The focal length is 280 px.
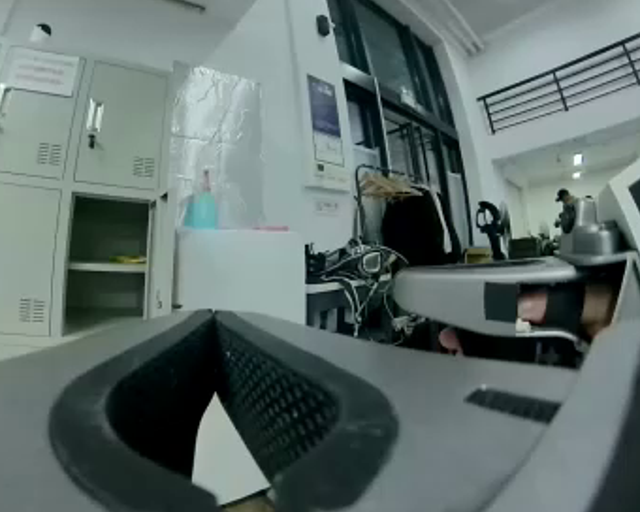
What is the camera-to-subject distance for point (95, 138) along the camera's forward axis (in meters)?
0.660

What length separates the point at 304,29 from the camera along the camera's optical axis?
184.8 cm

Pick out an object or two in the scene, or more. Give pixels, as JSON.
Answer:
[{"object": "blue spray bottle", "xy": [202, 200]}]

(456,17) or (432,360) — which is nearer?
(432,360)

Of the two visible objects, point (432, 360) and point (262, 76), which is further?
point (262, 76)

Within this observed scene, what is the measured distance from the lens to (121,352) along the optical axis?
70 millimetres

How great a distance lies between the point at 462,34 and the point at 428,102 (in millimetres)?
2447

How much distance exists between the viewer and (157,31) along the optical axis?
1.069 meters

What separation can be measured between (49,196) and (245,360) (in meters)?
0.925

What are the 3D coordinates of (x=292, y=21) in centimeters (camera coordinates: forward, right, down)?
(176.6, -8.3, -179.9)

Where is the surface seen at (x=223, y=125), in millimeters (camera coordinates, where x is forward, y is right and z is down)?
(1283, -469, -661)

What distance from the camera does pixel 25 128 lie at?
48.9 cm

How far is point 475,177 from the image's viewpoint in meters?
3.711

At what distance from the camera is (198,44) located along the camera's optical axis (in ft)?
4.135

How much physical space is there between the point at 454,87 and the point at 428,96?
739mm

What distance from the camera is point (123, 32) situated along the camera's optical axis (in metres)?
0.934

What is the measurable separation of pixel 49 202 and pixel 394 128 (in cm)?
314.9

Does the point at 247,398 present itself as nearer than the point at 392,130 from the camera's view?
Yes
